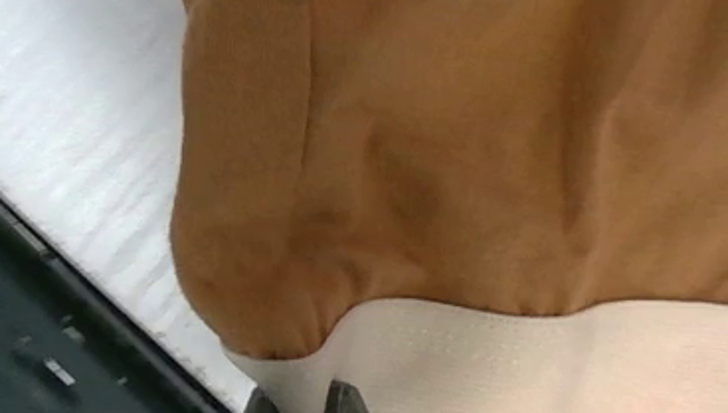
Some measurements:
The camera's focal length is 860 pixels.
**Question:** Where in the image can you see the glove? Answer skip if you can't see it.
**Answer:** skip

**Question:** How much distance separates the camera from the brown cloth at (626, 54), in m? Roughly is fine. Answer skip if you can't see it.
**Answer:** 0.16 m.

